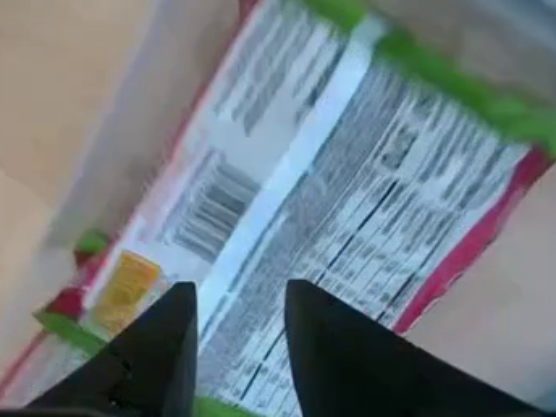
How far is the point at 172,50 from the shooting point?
0.178 m

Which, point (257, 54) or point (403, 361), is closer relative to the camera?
point (403, 361)

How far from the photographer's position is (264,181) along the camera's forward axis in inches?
6.12

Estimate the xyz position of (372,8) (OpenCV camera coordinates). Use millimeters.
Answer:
(28, -62, 170)

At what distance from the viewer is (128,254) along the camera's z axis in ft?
0.543

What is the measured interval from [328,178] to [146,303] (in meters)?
0.071

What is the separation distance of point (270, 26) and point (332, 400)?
3.89 inches

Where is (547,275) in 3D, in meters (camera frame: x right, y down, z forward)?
(0.098, 0.025, 0.214)

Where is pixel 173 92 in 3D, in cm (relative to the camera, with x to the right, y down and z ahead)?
(-3.8, -4.1, 18.5)

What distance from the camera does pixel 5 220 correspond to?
0.214 m

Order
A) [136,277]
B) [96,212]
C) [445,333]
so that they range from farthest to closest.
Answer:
[445,333], [96,212], [136,277]

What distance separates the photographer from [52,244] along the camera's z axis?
8.62 inches

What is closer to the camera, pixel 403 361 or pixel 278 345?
pixel 403 361

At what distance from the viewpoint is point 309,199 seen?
159 millimetres

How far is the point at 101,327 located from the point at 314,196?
8.2cm

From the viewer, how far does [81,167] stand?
0.658ft

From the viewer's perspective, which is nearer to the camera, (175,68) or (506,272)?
(175,68)

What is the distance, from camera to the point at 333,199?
16.0 cm

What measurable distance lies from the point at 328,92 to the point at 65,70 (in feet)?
0.325

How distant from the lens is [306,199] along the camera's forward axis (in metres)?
0.158

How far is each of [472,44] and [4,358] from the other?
0.254m

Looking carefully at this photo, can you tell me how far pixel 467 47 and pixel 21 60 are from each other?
152 mm

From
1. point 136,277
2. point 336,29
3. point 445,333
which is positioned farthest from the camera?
point 445,333
